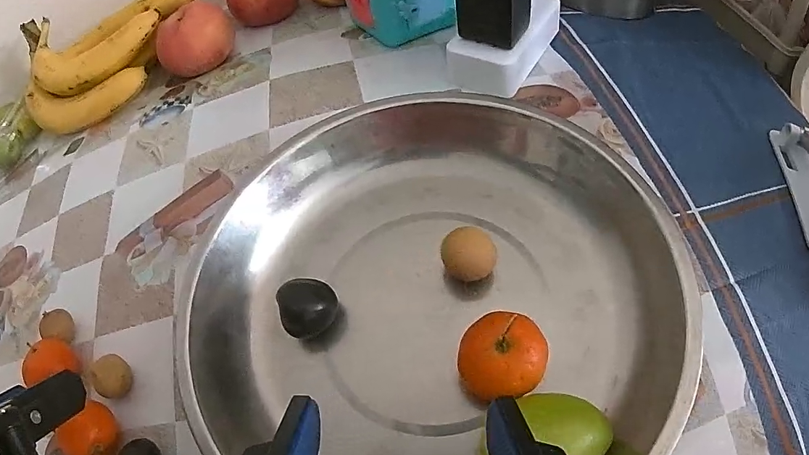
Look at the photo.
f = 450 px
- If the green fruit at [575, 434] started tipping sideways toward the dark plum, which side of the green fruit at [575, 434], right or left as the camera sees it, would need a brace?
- Left.
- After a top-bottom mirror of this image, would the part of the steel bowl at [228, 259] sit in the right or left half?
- Left.
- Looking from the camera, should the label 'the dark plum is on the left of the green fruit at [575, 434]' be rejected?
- No.
